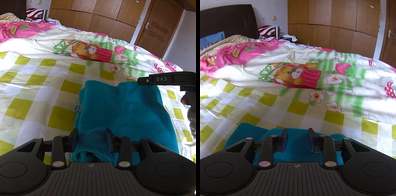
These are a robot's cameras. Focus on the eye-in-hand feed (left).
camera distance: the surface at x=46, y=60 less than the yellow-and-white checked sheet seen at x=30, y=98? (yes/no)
no

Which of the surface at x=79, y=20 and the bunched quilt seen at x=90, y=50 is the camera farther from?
the surface at x=79, y=20

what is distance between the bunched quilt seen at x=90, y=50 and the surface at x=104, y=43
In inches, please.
about 8.9 inches

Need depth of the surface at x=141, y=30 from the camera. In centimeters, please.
about 218.8 centimeters

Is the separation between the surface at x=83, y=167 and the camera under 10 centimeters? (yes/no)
yes

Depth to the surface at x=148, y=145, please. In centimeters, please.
about 8.4 centimeters

